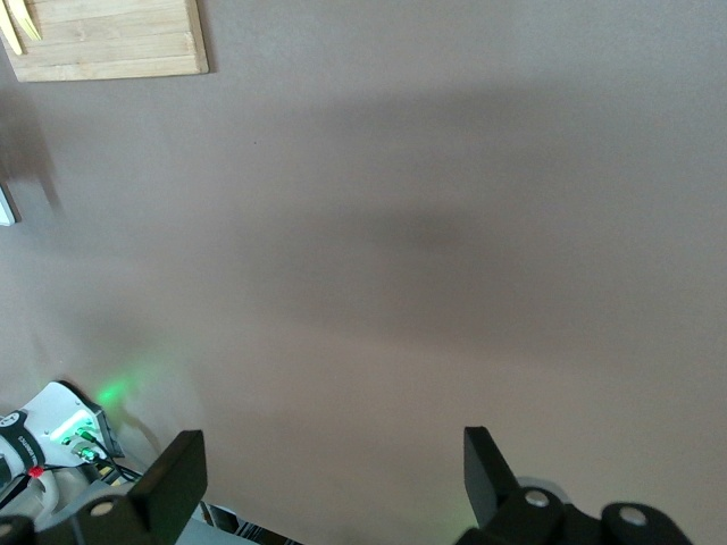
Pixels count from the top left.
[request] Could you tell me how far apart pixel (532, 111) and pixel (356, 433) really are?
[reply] The real-world distance between pixel (532, 111) and pixel (356, 433) is approximately 48.2 cm.
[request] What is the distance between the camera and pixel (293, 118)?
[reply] The estimated depth of pixel (293, 118) from the camera is 46.4 cm.
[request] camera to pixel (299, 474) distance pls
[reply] Pixel (299, 474) sits 74.6 cm from the camera.
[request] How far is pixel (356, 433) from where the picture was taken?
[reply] The distance from the camera to pixel (356, 433) comes out to 63.8 cm.
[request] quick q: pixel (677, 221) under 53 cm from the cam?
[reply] Yes
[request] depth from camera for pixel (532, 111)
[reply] Pixel (532, 111) sits 36.9 cm from the camera.
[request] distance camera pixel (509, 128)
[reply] Pixel (509, 128) appears at a camera distance of 38.2 cm.
